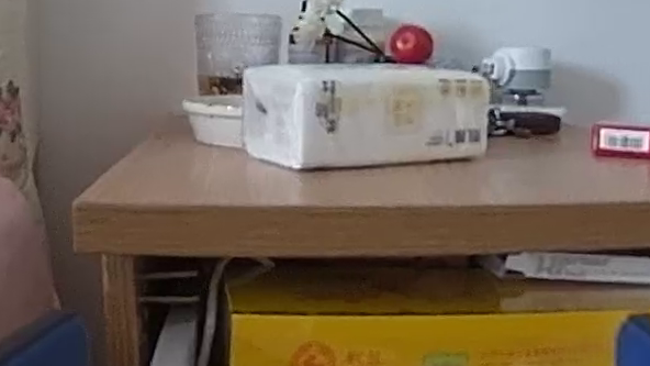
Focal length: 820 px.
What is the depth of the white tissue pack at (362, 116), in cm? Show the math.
Real size ~ 15.4 cm
Endpoints: (244, 116), (486, 116)
Size in the image = 486 - 244 = 242 px
Depth = focal length * real size / size in the image = 820 * 15.4 / 242 = 52.2 cm
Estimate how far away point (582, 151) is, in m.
0.579
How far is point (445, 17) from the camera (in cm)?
84.5
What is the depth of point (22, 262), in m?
0.554
